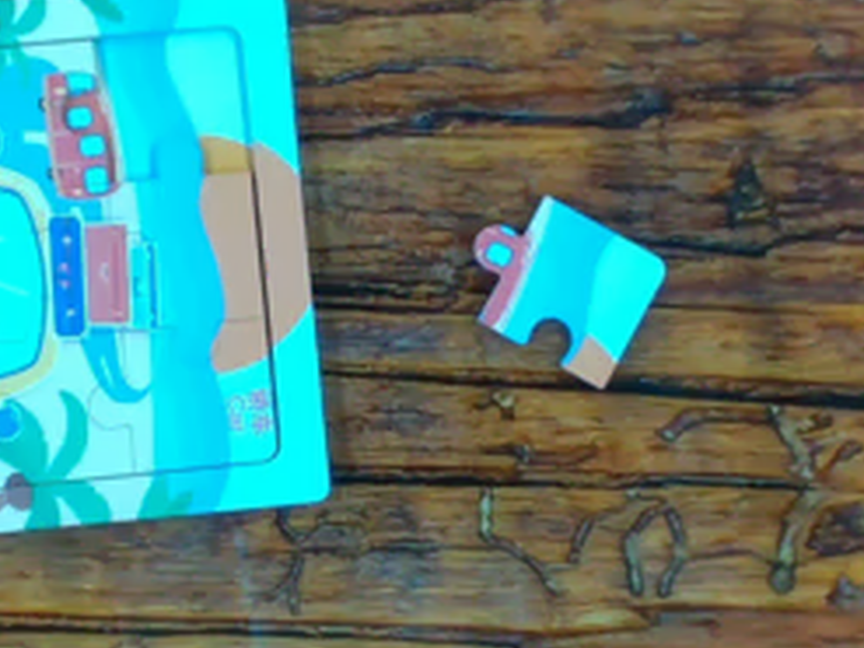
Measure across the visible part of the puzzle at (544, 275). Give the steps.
Actual span ~ 5.1 cm
Edges: (476, 238), (635, 326)
Apparent span = sqrt((635 - 476)**2 + (326 - 238)**2) = 182 px
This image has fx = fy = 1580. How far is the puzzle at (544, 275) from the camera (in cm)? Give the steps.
Depth = focal length * actual span / apparent span = 1580 * 5.1 / 182 = 44.3 cm
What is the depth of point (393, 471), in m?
0.446
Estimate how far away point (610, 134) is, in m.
0.445
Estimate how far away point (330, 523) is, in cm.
44.6
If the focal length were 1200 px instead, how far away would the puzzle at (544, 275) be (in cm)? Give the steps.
Depth = focal length * actual span / apparent span = 1200 * 5.1 / 182 = 33.6 cm
